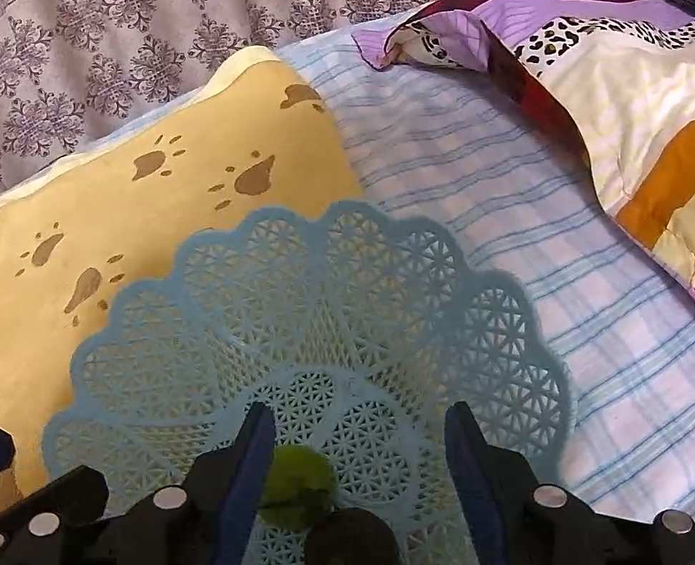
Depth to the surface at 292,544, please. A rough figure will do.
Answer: 6 inches
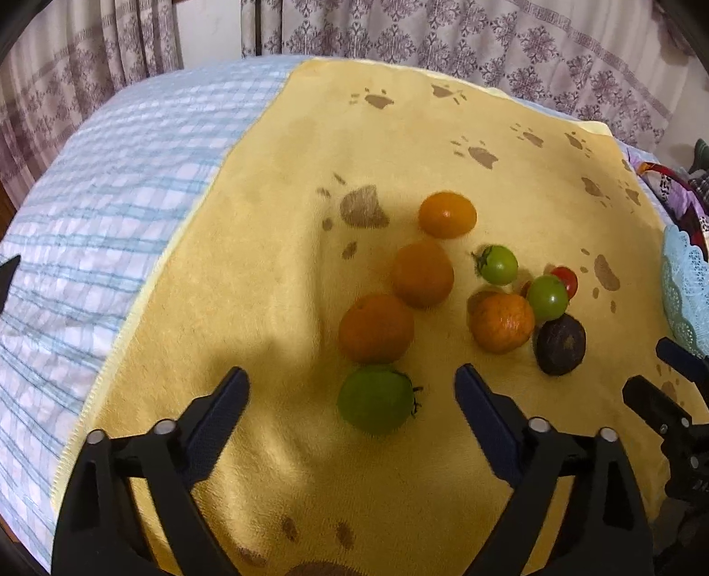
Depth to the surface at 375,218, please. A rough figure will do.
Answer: 8 inches
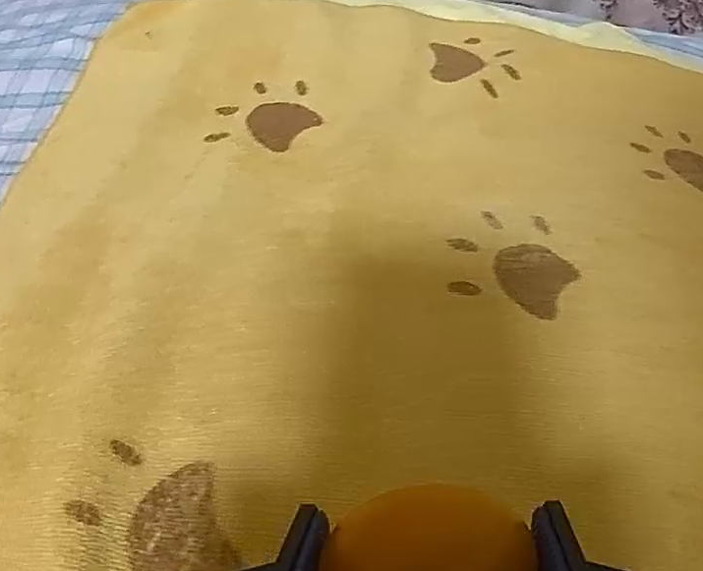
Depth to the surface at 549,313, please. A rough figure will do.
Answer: 9 inches
